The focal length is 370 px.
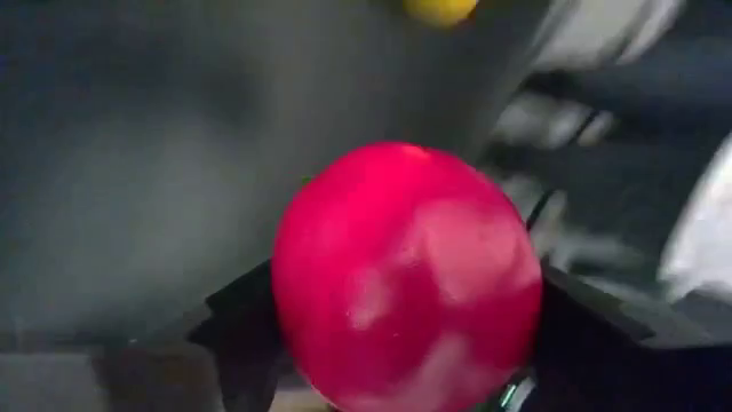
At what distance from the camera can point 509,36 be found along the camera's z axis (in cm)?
25.5

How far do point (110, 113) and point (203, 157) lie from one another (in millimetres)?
44

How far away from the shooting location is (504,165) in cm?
31.3

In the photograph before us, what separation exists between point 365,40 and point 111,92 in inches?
5.07

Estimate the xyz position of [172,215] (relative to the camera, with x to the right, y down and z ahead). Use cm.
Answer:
(-10.7, 0.4, 20.0)

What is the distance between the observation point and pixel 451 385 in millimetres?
67

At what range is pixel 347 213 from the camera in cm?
6.8

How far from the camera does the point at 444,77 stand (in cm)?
24.5

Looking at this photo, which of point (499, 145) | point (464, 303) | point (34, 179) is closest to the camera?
point (464, 303)

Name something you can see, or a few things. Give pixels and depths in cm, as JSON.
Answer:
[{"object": "red apple", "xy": [406, 275], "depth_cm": 6.3}]

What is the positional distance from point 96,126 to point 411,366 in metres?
0.179

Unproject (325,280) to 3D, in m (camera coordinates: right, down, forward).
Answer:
(-0.008, 0.013, 0.066)

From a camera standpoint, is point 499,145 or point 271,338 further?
point 499,145

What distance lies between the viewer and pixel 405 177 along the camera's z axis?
0.229ft

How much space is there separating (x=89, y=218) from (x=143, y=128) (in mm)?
53

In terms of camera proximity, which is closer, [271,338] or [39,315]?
[271,338]

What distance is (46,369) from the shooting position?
3.4 cm

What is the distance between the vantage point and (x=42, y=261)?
180 millimetres
